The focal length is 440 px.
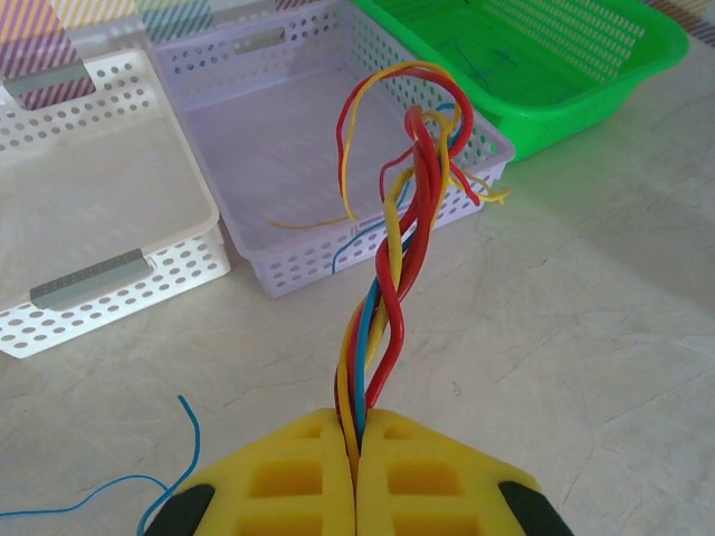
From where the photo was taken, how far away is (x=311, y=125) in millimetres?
526

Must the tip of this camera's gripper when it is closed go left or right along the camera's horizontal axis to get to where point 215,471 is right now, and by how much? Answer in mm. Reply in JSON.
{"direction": "left", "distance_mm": 22}

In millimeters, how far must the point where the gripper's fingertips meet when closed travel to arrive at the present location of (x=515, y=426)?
282

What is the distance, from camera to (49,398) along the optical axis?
0.349 meters

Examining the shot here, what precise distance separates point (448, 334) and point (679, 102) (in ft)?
1.497

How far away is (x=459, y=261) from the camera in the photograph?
0.416 m

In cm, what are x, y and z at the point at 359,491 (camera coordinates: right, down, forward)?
(0.1, 3.2, 6.2)

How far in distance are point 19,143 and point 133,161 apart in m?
0.128

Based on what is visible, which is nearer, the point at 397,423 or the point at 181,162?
the point at 397,423

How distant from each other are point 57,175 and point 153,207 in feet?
0.431

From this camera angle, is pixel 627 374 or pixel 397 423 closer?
pixel 397 423

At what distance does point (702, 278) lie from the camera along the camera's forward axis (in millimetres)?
402

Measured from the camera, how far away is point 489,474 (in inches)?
2.57

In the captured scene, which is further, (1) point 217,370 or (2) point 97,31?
(2) point 97,31

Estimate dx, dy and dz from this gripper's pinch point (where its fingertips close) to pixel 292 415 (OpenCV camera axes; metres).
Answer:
(-0.047, 0.078, 0.246)

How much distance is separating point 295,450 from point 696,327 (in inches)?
16.93

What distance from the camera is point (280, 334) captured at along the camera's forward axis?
1.238 feet

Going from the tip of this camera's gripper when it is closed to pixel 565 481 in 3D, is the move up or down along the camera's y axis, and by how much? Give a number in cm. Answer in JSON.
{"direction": "down", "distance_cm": 11.6}

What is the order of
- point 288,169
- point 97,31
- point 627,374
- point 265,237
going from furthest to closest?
point 97,31 > point 288,169 > point 265,237 > point 627,374

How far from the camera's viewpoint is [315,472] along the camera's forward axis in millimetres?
70

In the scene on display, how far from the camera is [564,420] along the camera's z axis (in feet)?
1.093

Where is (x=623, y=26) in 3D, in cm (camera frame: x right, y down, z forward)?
(31.3, -28.0, 49.9)

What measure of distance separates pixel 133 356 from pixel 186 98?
33.1 cm

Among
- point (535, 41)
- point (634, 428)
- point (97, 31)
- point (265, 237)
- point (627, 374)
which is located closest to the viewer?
point (634, 428)

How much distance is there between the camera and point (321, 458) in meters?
0.071

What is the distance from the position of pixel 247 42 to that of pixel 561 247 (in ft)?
1.403

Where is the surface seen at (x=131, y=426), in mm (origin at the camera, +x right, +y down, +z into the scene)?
(-170, 121, 336)
